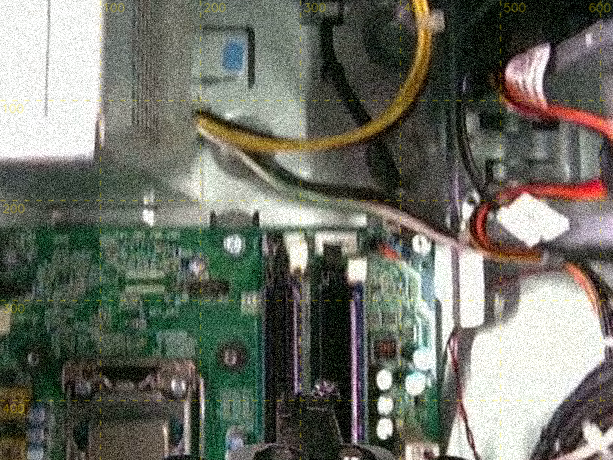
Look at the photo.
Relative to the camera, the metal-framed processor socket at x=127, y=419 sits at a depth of 20.5 centimetres.
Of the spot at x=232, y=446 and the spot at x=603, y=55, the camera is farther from the spot at x=232, y=446.
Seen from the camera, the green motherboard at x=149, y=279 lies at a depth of 21.1 centimetres.
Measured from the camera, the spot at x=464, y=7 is 22.9 centimetres away.
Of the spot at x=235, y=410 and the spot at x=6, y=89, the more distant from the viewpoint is the spot at x=235, y=410.
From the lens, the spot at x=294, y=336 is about 21.3 centimetres away.
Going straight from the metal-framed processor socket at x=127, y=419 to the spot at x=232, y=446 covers 4.1 centimetres.
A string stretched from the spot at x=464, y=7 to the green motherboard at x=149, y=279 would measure 17.0 centimetres.
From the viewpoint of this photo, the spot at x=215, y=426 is 21.3 centimetres away.
